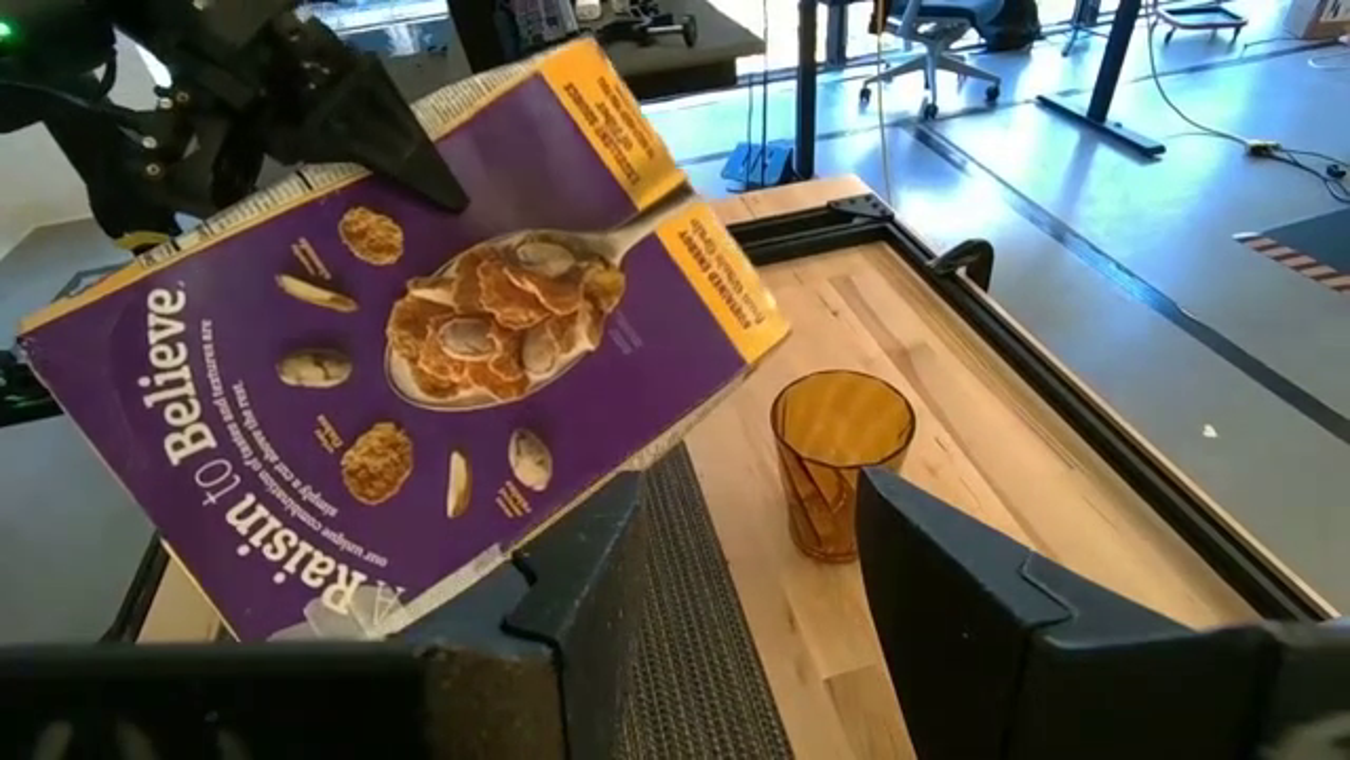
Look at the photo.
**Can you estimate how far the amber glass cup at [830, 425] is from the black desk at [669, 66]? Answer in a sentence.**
The direct distance between the black desk at [669, 66] and the amber glass cup at [830, 425] works out to 0.720 m.

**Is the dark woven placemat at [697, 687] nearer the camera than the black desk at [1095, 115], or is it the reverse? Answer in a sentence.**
Comparing the dark woven placemat at [697, 687] with the black desk at [1095, 115], the nearer to the camera is the dark woven placemat.

